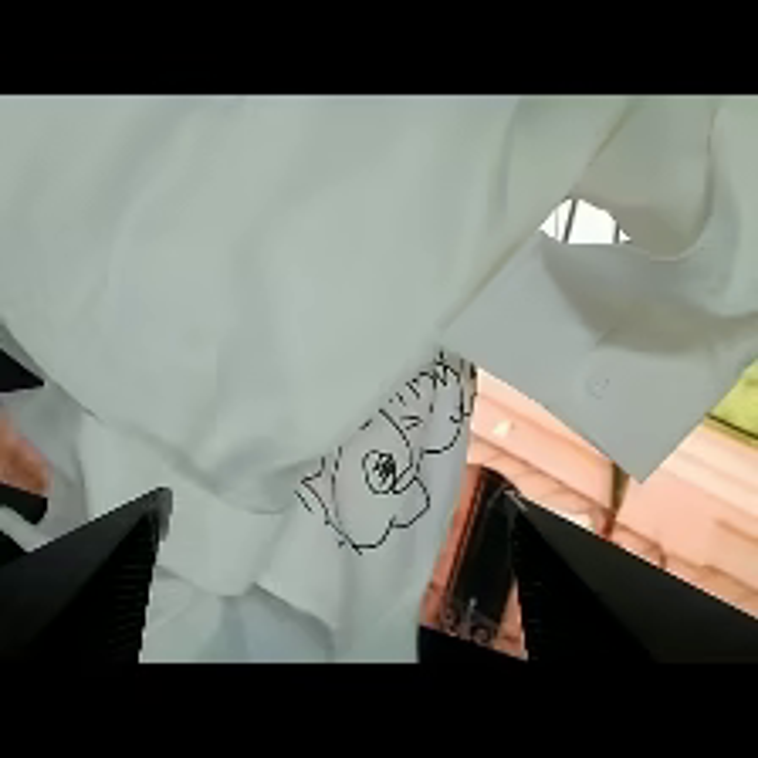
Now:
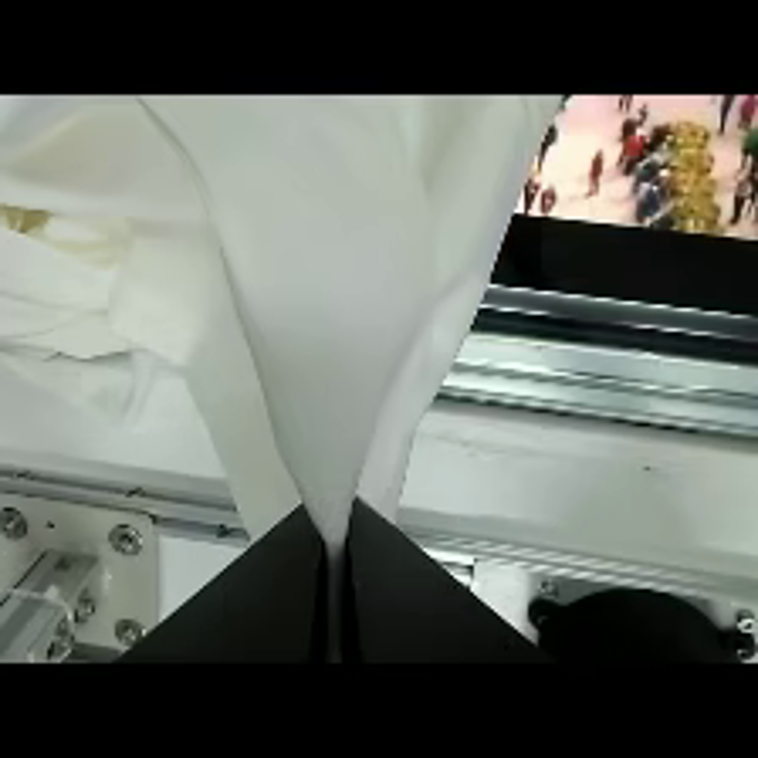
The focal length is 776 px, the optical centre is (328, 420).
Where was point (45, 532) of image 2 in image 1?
out of view
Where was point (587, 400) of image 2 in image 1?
out of view
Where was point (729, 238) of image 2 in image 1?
out of view
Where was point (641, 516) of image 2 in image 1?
out of view
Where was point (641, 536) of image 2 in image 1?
out of view
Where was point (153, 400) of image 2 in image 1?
out of view
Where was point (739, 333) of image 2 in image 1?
out of view
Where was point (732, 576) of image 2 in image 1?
out of view
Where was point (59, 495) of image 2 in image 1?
out of view
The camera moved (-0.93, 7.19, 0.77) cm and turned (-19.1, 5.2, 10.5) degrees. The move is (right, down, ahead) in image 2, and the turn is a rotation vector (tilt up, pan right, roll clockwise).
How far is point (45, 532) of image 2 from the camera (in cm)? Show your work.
Same point in image 1: out of view, so can't triangulate
Depth by eye ≈ 46.5 cm
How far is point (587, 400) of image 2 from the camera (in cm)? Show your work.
Same point in image 1: out of view, so can't triangulate
Depth by eye ≈ 39.6 cm
